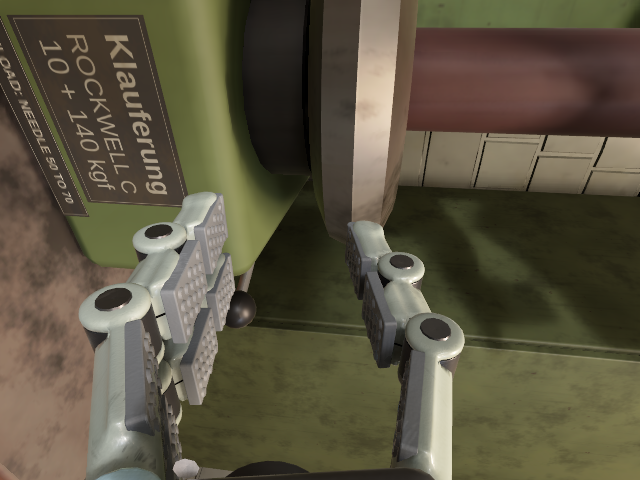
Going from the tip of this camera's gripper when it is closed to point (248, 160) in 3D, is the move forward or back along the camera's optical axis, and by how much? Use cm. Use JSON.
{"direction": "forward", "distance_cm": 6.5}

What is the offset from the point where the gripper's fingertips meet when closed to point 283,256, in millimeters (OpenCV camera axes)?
(-58, 26, 590)

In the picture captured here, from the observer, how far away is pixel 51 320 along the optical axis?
22.6 centimetres

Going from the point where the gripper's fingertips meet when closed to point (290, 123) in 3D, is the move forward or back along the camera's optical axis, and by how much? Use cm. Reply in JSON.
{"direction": "forward", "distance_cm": 5.4}

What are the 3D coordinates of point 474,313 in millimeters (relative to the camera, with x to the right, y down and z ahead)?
(246, 117, 613)

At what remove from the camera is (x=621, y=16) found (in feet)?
1.13

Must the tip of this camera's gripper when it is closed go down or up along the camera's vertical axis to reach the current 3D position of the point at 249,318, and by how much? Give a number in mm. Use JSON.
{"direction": "down", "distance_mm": 51}

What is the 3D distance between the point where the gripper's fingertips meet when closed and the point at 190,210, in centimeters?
3.9

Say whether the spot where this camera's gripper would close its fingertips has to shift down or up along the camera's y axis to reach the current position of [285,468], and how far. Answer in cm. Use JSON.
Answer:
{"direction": "down", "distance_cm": 1.6}

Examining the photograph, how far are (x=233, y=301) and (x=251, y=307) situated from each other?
1.4 centimetres

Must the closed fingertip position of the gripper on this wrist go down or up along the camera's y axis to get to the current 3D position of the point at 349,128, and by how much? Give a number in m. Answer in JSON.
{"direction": "up", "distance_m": 0.049}

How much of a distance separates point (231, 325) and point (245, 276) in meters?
0.04

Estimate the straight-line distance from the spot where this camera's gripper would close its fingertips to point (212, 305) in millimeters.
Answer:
33

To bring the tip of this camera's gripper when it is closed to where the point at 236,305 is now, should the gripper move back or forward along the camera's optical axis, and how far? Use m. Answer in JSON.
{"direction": "forward", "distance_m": 0.123}

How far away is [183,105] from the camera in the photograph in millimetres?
173

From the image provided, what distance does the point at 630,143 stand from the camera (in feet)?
2.78

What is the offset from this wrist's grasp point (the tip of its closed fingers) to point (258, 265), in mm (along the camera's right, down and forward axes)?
(-102, 42, 570)

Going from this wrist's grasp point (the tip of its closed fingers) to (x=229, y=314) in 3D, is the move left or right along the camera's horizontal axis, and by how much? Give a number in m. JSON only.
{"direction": "left", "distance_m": 0.051}

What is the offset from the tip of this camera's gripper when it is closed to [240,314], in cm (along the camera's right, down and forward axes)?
(-4.3, 4.7, 12.3)
